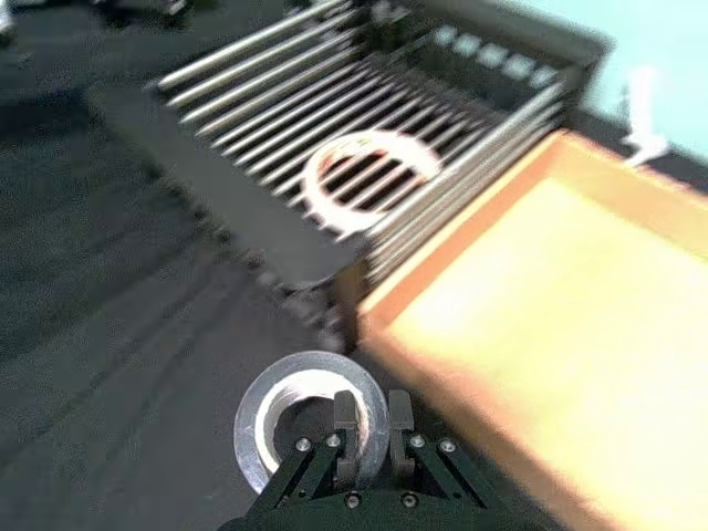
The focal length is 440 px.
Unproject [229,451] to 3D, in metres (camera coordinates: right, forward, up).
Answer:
(-0.065, 0.220, -0.091)

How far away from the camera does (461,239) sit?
26.7 centimetres

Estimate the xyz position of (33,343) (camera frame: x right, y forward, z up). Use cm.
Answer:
(-19.7, 26.3, -4.3)

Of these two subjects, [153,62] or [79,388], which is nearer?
[79,388]

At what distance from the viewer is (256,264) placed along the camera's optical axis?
27.5 centimetres

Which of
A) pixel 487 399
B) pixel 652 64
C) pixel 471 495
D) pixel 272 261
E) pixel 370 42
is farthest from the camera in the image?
pixel 370 42

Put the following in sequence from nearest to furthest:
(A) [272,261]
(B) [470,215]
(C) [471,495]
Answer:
(C) [471,495] → (A) [272,261] → (B) [470,215]

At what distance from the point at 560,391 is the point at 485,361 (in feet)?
0.135

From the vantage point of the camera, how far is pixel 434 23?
0.328m

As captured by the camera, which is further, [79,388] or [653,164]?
[653,164]

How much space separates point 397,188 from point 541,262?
0.114m

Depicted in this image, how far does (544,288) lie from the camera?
0.268m

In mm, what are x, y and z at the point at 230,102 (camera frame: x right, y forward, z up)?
(-98, 336, 131)

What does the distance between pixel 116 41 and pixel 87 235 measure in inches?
11.68

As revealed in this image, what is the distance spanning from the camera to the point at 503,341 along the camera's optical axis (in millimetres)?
248

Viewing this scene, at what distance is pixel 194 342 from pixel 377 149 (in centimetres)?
18.9

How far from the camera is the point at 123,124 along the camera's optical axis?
24.4 cm

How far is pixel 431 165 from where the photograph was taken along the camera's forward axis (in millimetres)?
310

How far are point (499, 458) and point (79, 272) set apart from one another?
0.284 m

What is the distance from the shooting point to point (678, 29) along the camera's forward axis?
305 mm

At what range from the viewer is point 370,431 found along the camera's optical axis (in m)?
0.176

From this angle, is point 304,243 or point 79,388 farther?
point 79,388

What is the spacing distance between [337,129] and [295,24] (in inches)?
3.31
